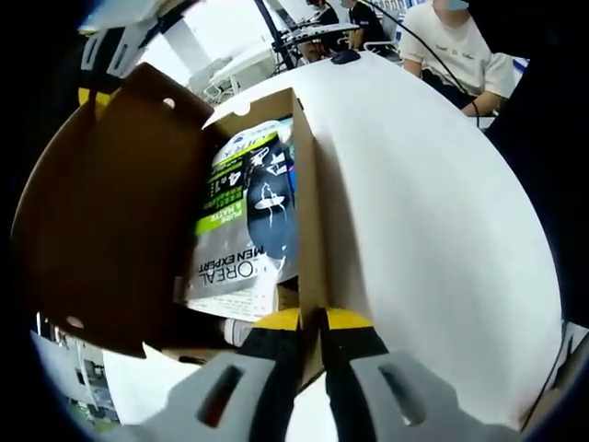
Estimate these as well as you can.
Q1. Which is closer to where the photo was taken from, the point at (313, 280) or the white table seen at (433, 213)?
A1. The point at (313, 280).

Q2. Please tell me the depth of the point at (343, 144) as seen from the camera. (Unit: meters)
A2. 0.252 m.

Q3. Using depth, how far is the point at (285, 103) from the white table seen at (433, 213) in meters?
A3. 0.224 m.

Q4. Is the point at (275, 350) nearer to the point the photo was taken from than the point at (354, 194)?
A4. Yes.

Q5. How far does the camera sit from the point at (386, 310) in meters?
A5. 0.146 m.

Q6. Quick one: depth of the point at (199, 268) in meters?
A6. 0.144 m.

